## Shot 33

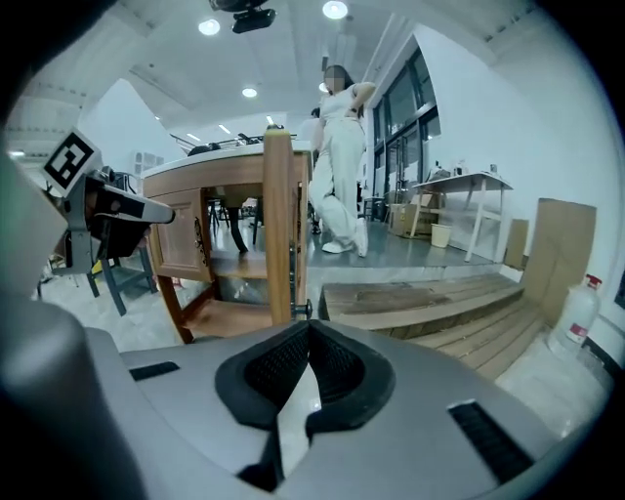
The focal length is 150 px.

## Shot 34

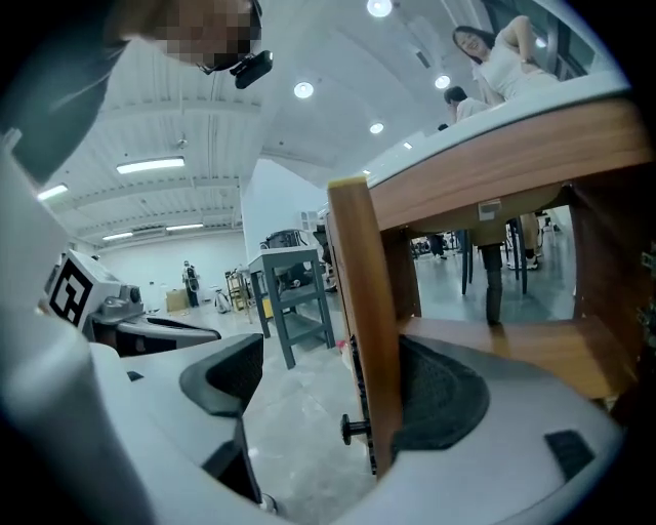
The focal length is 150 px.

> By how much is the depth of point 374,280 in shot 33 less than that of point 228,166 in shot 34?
1.61m
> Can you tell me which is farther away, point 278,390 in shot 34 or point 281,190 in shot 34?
point 281,190 in shot 34
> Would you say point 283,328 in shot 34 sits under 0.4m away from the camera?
no
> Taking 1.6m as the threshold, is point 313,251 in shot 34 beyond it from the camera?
no
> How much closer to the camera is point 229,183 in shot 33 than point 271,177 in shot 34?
3.24m
